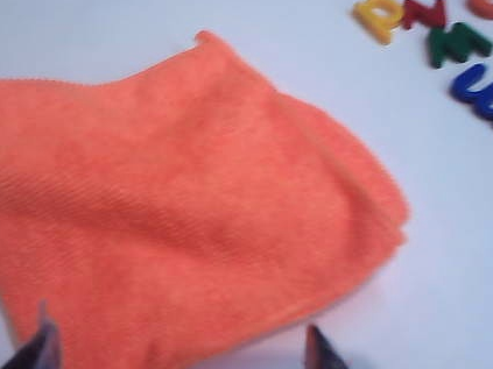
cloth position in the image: (164,207)
